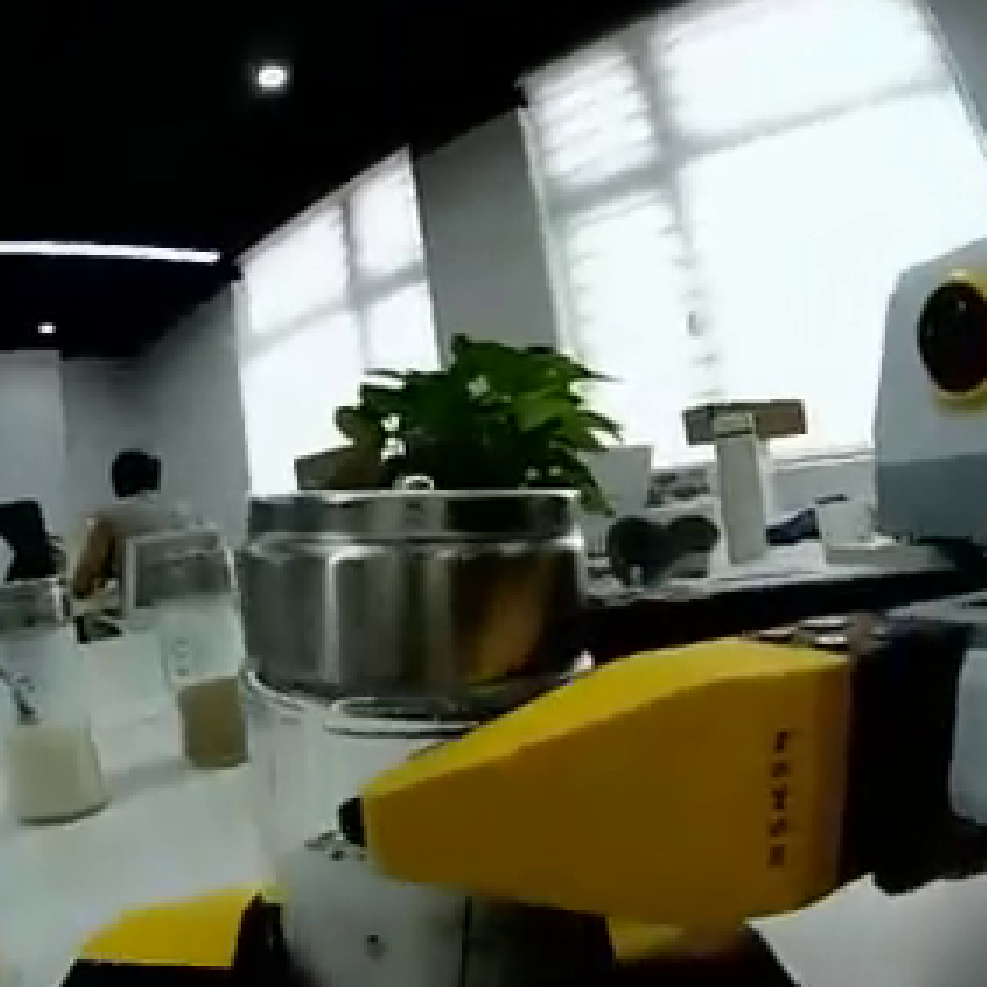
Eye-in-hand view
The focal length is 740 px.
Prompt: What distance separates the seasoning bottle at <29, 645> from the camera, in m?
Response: 0.310 meters

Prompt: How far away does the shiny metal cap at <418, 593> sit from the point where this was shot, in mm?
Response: 75 millimeters

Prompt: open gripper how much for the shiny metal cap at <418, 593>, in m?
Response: 0.021 meters

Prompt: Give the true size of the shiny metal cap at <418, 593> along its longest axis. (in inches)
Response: 1.5 inches

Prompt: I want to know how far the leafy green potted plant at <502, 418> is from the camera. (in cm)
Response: 90.7 centimeters

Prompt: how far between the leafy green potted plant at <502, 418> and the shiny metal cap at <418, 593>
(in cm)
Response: 85.9 centimeters

